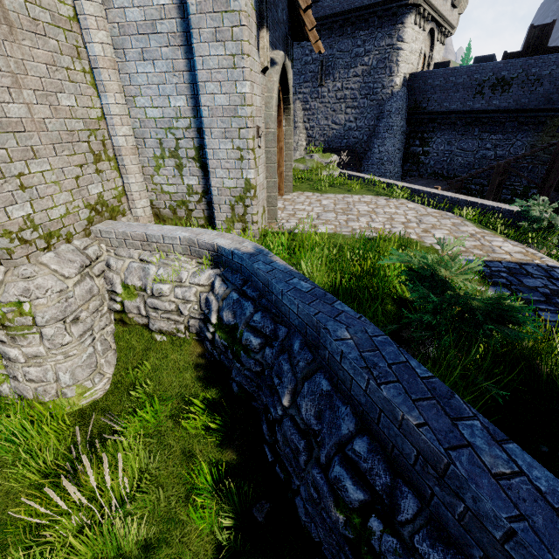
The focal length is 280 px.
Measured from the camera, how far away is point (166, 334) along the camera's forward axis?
17.3ft

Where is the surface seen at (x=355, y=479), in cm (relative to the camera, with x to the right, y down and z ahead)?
(61, 160, 224)

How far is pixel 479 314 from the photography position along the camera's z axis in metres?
2.65

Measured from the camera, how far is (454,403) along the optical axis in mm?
2008

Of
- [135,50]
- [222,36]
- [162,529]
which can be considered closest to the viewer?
[162,529]

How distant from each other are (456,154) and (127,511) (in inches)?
1023

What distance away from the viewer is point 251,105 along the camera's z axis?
5223mm

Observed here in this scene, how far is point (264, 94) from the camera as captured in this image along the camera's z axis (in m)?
6.33

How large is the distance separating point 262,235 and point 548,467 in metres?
5.67

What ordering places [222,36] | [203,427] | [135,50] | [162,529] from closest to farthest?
[162,529]
[203,427]
[222,36]
[135,50]

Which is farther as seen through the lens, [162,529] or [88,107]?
[88,107]

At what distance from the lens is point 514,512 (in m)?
1.45

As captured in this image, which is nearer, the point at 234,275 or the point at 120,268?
the point at 234,275

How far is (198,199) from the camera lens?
6.45m

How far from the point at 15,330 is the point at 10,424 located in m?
1.58

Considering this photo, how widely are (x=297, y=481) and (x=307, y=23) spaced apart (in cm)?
872

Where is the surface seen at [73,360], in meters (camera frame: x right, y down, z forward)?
(-3.52, 1.38, 4.78)

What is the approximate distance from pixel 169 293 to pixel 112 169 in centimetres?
325

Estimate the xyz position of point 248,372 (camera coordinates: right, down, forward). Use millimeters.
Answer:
(-427, 1281, 3848)

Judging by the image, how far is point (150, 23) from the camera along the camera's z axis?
499 centimetres

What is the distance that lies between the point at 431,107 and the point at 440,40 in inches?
340

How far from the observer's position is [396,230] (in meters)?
7.10
